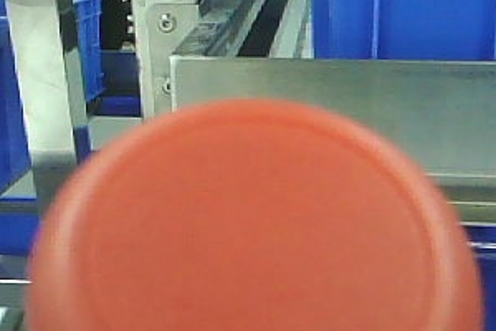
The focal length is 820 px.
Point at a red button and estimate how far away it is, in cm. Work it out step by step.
Pixel: (255, 293)
Opposite edges: (28, 304), (480, 304)
Span in pixels = 480 - 28 = 452 px
Actual span: about 4.3 cm
Depth = focal length * actual span / span in pixels = 820 * 4.3 / 452 = 7.8 cm
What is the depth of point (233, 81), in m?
0.468
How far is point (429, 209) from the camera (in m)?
0.085
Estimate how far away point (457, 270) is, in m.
0.081
